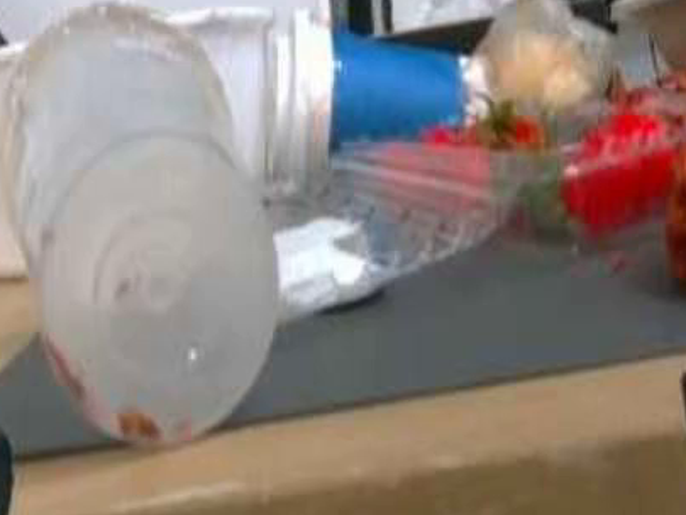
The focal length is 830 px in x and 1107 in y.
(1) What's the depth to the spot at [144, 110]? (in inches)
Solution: 7.8 in
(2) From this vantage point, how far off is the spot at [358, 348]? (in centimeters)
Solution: 24.5 cm
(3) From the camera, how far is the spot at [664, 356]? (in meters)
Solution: 0.209 m
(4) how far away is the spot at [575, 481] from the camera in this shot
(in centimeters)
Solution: 17.4 cm
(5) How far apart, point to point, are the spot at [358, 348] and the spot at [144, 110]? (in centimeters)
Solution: 8.4 cm
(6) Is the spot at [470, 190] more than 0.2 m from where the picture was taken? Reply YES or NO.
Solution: YES
